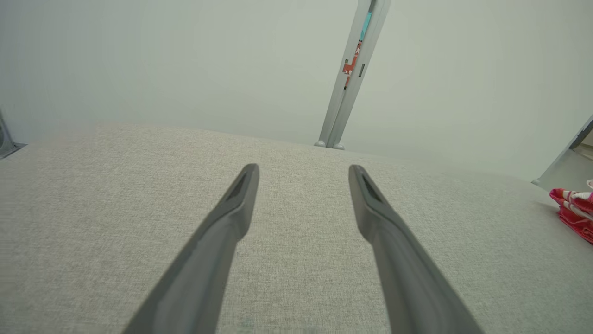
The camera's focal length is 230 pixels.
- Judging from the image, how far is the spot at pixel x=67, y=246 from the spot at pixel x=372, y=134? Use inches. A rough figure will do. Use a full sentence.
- A string stretched from the spot at pixel x=67, y=246 to the spot at pixel x=372, y=134 would measure 30 inches.
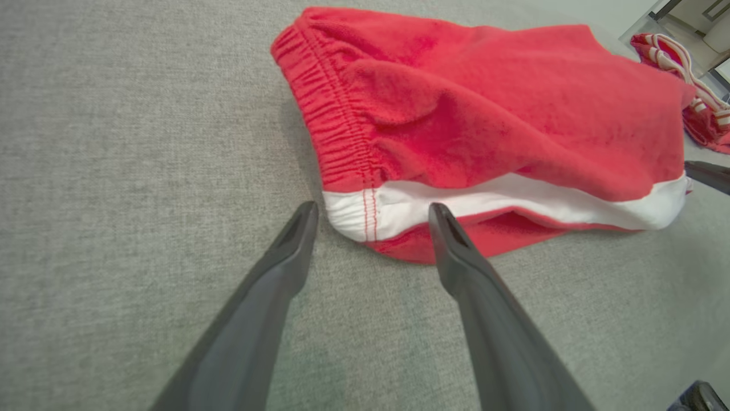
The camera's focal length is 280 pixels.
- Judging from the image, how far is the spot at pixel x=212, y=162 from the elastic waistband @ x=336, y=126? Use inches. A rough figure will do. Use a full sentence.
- A string stretched from the spot at pixel x=212, y=162 to the elastic waistband @ x=336, y=126 would measure 2 inches.
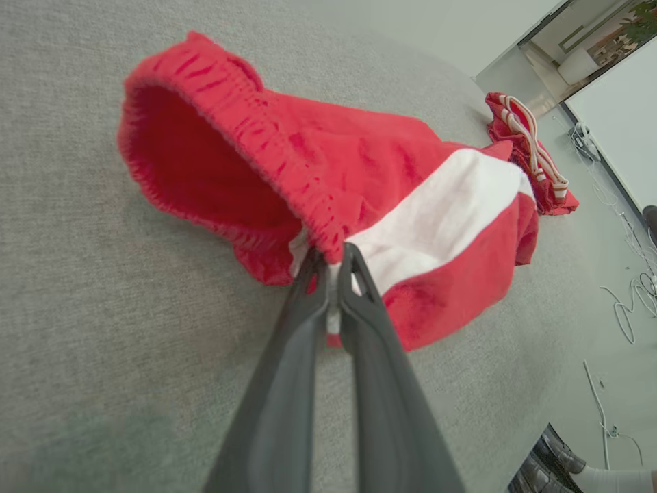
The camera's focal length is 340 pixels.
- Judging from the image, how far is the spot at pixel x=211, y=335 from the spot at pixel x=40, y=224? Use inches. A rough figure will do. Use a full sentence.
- A string stretched from the spot at pixel x=211, y=335 to the spot at pixel x=40, y=224 would measure 3 inches.
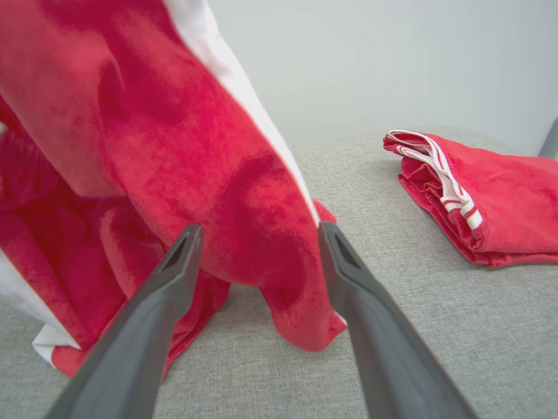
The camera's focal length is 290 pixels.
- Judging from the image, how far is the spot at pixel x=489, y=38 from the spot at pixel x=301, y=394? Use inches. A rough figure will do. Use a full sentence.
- A string stretched from the spot at pixel x=489, y=38 to the spot at pixel x=301, y=394 would measure 32 inches.
